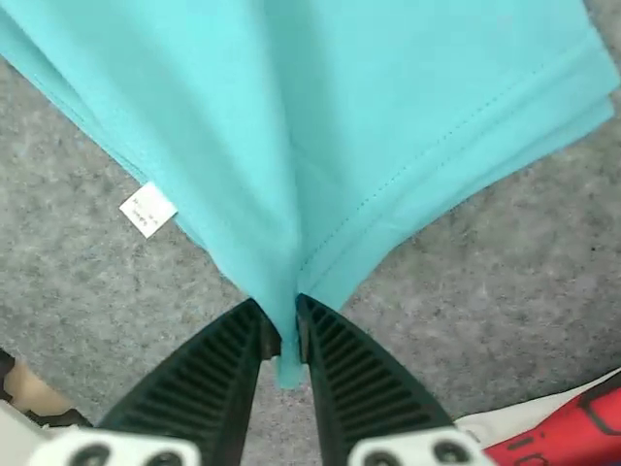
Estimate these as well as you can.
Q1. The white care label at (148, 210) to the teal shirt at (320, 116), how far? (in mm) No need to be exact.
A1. 76

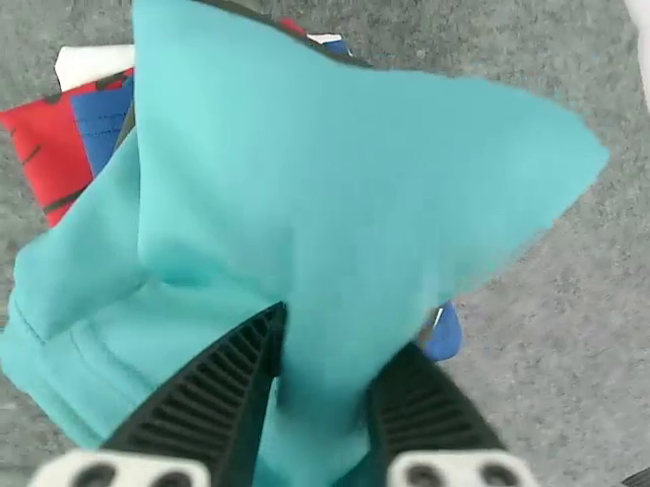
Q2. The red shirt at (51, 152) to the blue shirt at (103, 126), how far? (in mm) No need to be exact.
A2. 33

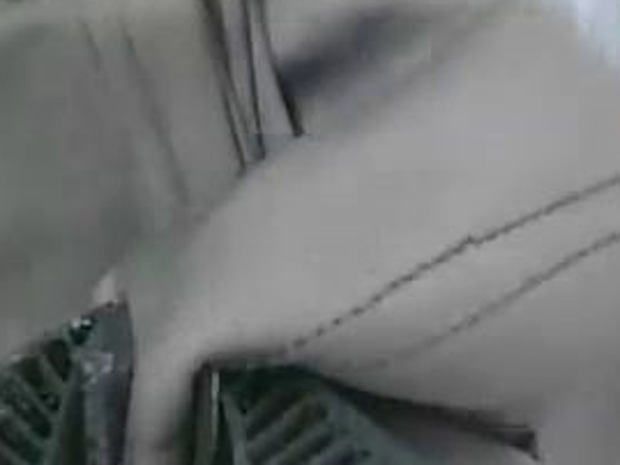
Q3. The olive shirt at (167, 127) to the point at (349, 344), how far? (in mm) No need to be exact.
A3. 56

